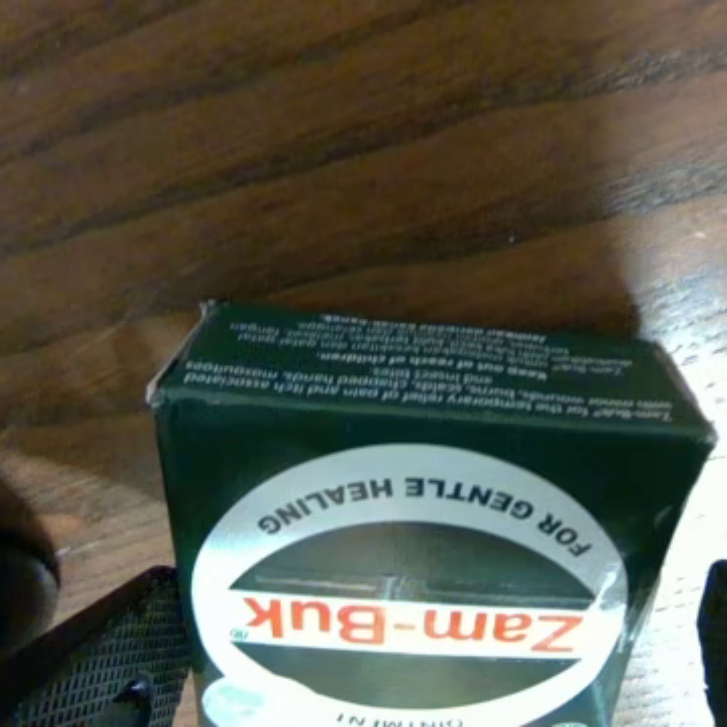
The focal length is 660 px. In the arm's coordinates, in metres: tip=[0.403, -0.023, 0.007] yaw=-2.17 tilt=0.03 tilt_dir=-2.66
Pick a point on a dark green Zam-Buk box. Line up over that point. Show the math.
Dark green Zam-Buk box: at (433, 473)
Spot straight below the gripper: (426, 597)
Gap right in the picture: about 0.000 m
Gap up in the picture: about 0.028 m
Picture right, in the arm's axes = (cos(yaw), sin(yaw)) = (cos(-2.17), sin(-2.17)) = (-0.564, -0.826)
Picture up, in the arm's axes = (-sin(yaw), cos(yaw)) = (0.826, -0.564)
Move = gap right * picture right + gap up * picture up = 0.000 * (-0.564, -0.826) + 0.028 * (0.826, -0.564) = (0.023, -0.016) m
Goal = tip + move = (0.403, -0.023) + (0.023, -0.016) = (0.426, -0.039) m
Length of the move = sqrt(0.023^2 + (-0.016)^2) = 0.028 m
Lined up to begin with (within 0.02 m)? 0.028 >= 0.02, so no
